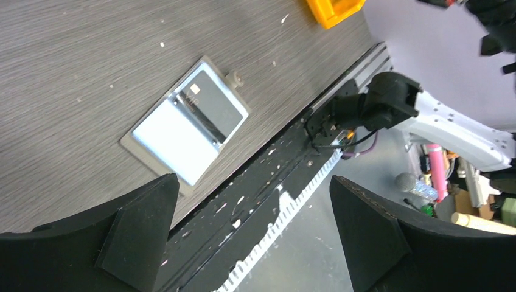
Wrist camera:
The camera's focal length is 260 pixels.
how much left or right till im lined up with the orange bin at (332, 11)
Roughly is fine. right: 0.14 meters
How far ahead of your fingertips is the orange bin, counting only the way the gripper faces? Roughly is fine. approximately 0.41 meters
